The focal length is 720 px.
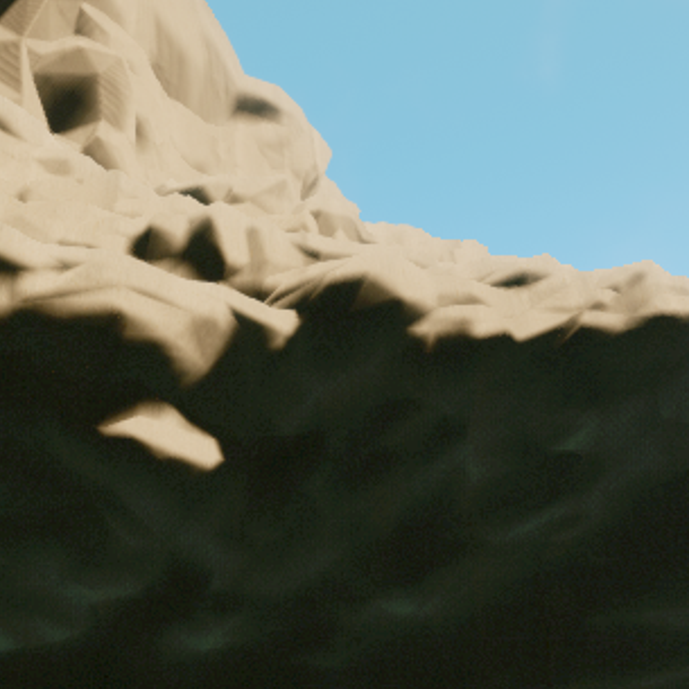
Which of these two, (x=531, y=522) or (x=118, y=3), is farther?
(x=118, y=3)

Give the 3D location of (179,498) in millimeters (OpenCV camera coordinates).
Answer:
(-1740, 1637, 7417)

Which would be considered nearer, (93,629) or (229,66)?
(93,629)

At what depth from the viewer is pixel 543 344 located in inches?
347

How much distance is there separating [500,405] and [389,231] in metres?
9.53

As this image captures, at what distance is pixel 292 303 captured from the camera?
27.4 ft

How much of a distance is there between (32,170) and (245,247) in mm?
4026

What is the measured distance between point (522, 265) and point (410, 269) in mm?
1778

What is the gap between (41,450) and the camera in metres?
6.77

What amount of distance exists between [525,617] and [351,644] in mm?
2798

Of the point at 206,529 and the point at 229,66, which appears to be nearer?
the point at 206,529

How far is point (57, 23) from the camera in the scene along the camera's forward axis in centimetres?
2034

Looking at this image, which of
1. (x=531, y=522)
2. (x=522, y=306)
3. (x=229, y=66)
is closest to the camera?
(x=522, y=306)

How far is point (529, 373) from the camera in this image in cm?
894

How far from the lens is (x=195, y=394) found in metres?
7.35

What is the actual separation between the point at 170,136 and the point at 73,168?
47.1ft

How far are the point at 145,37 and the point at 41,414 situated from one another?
2101 cm

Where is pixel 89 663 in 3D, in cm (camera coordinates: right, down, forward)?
(-304, 380, 814)

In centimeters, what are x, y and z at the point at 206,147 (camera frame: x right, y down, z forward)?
(-492, -683, 2626)

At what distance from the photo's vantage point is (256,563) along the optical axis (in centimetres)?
864

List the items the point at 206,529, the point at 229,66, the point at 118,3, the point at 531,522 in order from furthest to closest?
the point at 229,66 > the point at 118,3 > the point at 531,522 > the point at 206,529

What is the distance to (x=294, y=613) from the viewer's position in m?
9.54

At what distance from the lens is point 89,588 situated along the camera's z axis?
7.99 meters
